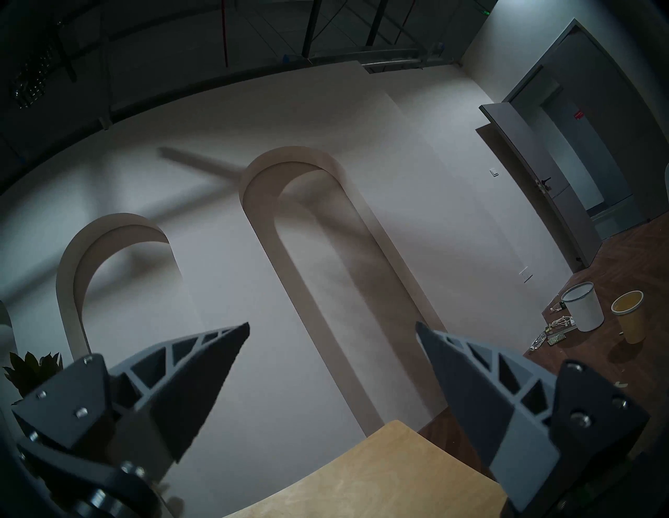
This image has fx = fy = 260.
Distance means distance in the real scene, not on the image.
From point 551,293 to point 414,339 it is 1.59 metres.
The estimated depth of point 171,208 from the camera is 1.51 metres.
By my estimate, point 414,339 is 1.74 metres from the camera.
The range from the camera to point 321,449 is 1.25 metres.
